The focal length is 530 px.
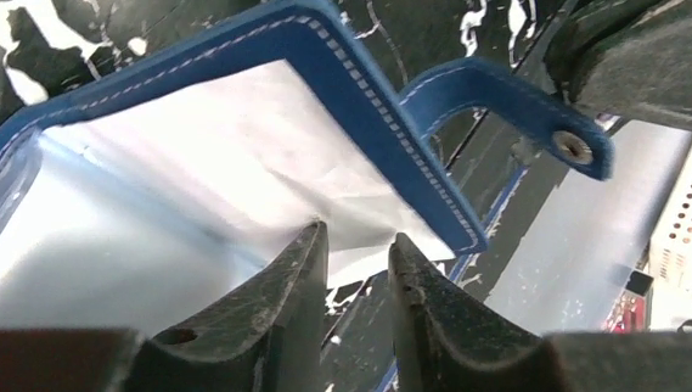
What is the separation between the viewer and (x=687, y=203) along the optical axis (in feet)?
2.168

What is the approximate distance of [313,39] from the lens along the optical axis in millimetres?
89

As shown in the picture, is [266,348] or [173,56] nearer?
[266,348]

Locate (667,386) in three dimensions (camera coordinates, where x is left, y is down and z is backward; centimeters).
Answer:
(-2.0, 1.2, -3.1)

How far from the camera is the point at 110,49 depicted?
0.419 feet

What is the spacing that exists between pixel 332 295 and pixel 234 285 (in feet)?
0.190

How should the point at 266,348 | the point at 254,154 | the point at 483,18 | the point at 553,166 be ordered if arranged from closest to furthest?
the point at 266,348, the point at 254,154, the point at 483,18, the point at 553,166

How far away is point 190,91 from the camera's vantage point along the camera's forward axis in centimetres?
10.3

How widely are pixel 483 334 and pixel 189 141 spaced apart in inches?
3.01

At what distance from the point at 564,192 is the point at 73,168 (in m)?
0.354

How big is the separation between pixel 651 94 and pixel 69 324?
0.487 feet

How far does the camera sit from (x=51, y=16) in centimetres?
11.7

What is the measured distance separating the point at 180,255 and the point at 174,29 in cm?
6.5

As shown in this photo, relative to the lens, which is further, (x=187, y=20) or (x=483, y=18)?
(x=483, y=18)

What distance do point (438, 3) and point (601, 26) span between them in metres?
0.124

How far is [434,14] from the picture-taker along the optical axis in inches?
8.40

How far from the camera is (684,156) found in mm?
696

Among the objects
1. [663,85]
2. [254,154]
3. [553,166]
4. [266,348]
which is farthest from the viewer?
[553,166]

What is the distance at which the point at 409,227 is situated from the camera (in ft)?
0.481

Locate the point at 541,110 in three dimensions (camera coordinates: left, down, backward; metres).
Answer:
(-0.043, -0.019, -0.114)

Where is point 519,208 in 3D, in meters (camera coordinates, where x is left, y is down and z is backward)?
(-0.114, 0.008, -0.340)

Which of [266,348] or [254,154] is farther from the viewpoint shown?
[254,154]

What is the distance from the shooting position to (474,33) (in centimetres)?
23.9
